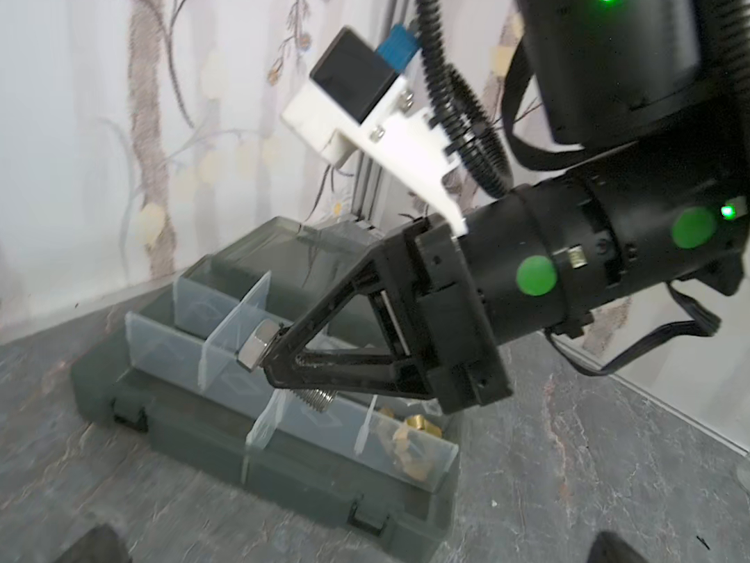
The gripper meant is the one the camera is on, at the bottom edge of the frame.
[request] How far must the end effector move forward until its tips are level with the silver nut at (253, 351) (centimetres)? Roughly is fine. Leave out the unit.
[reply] 13
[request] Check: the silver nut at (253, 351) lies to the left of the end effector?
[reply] yes
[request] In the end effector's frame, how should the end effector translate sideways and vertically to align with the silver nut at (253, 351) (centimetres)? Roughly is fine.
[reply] left 5, down 4
